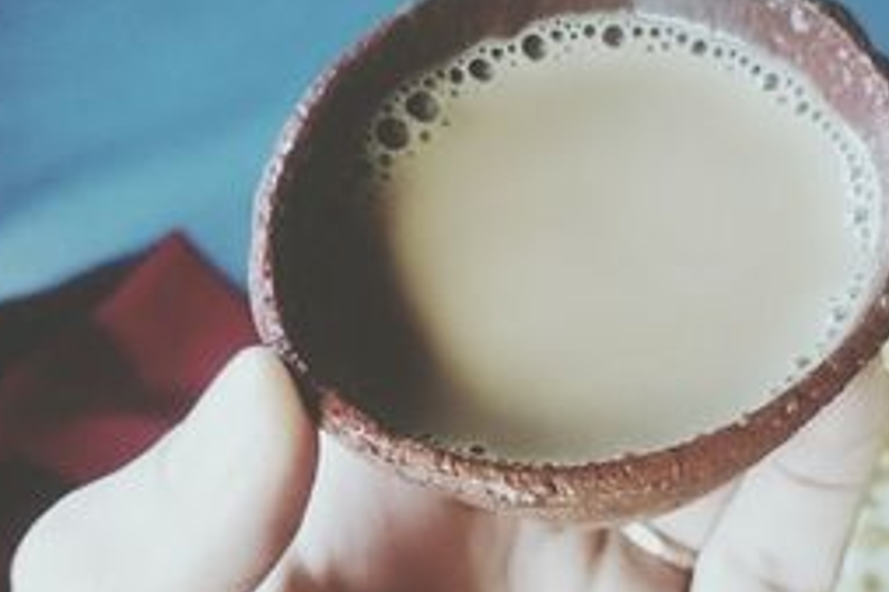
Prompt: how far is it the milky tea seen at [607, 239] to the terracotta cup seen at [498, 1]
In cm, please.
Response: 2.7 centimetres.

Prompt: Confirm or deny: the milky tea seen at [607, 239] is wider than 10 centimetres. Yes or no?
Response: No.

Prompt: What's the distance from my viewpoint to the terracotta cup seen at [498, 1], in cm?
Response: 25.8 centimetres.

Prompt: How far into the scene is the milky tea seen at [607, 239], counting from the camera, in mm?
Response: 256 millimetres.

